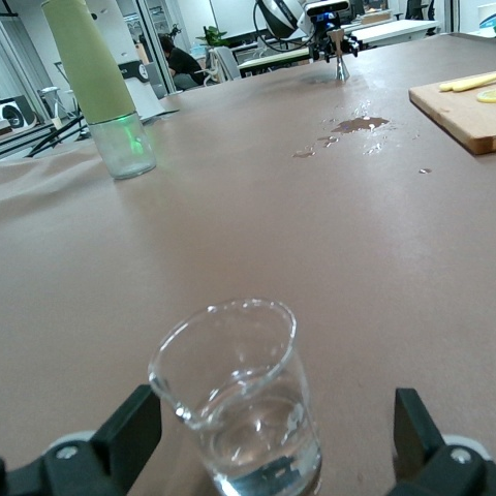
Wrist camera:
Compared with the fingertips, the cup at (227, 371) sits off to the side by 1 inch to the left.
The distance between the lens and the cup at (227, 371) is 7 inches.
